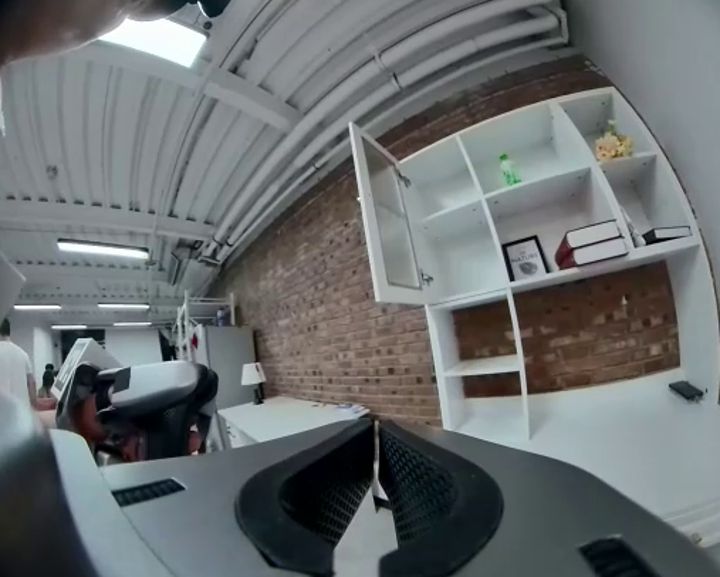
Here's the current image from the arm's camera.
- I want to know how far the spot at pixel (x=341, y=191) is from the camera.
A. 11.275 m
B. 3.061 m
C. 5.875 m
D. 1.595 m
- D
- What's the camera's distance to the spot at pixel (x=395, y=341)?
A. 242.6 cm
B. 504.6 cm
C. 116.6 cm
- C
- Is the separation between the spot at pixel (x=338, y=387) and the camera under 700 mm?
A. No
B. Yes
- A
